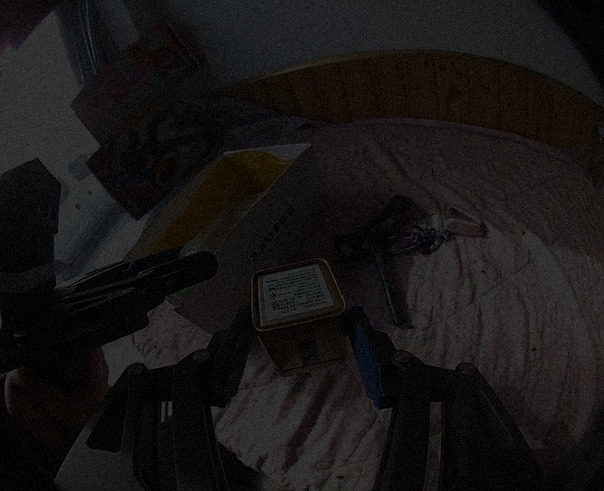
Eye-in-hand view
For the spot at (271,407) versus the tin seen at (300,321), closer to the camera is the tin seen at (300,321).
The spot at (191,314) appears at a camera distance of 22.3 centimeters.
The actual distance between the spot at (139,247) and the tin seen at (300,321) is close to 37.5 centimeters.
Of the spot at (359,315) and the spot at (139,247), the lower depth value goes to the spot at (359,315).
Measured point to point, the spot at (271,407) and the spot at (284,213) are 25.0 centimeters apart.
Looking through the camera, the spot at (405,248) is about 29.8 centimeters away.
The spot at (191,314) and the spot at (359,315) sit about 19.0 centimeters from each other.
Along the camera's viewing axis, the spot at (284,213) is 32.5 centimeters out.
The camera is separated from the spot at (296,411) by 20.3 centimeters.
